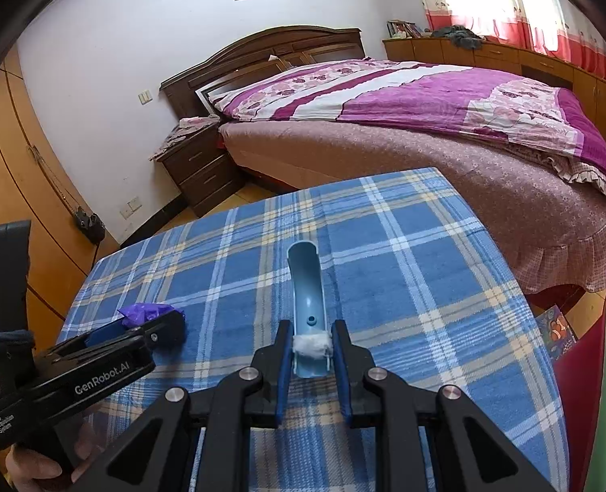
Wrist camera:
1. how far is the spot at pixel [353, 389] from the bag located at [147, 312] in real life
Roughly 179 mm.
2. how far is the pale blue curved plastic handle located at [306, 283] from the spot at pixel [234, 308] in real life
Roughly 70 mm.
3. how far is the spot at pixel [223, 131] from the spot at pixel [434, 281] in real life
Roughly 1556 mm.
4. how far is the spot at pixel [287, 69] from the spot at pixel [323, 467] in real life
Roughly 2245 mm.
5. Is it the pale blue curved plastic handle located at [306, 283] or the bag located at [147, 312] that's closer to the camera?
The closer one is the pale blue curved plastic handle.
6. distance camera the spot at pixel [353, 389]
I'd say 67 mm.
